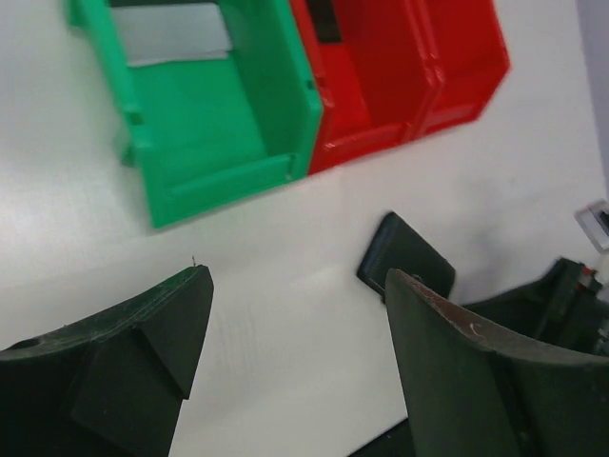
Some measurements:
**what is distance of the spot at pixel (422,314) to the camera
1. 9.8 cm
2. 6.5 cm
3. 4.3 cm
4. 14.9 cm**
1.

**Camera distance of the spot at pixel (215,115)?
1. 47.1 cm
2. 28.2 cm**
2.

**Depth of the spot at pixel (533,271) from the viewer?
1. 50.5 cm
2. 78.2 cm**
1.

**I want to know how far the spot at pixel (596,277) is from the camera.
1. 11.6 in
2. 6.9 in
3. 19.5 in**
1.

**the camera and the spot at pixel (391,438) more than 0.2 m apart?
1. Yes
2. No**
1.

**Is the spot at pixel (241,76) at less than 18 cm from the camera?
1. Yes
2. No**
2.

